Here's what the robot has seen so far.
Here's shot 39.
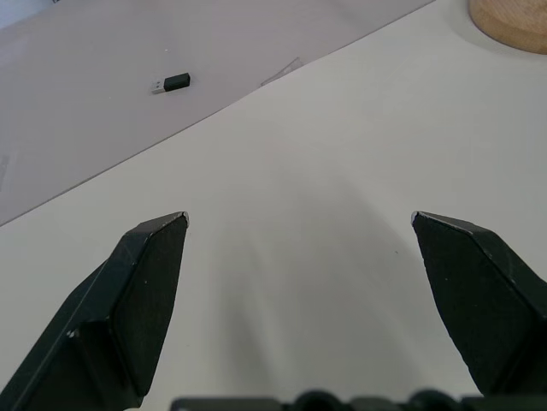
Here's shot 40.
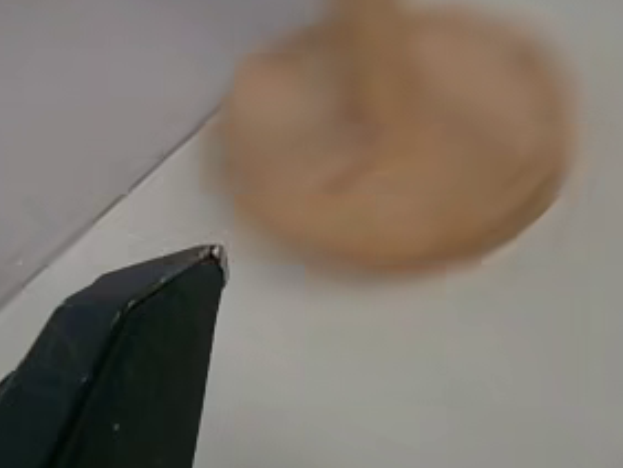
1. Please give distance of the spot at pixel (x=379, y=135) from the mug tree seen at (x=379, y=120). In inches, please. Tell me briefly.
Straight line: 0.2 inches.
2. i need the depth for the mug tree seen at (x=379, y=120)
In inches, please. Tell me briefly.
I'd say 11.8 inches.
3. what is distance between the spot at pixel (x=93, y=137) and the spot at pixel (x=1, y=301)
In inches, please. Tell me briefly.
About 3.1 inches.
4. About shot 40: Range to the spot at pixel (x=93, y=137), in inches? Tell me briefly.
Close to 13.8 inches.
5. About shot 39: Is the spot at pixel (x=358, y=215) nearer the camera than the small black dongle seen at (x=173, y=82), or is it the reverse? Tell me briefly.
The spot at pixel (x=358, y=215), I think.
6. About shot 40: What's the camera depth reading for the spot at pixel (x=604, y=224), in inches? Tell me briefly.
Roughly 10.5 inches.
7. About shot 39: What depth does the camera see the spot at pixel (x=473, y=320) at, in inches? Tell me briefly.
It's about 2.9 inches away.
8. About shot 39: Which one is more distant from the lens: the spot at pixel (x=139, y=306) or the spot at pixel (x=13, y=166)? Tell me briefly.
Farther: the spot at pixel (x=13, y=166)
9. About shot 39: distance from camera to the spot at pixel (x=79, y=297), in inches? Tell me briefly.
Somewhere near 2.5 inches.
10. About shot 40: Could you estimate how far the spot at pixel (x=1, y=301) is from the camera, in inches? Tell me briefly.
11.9 inches.
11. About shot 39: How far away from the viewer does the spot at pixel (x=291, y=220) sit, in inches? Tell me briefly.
Close to 7.5 inches.
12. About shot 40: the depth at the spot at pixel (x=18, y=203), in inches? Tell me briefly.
Its depth is about 13.2 inches.
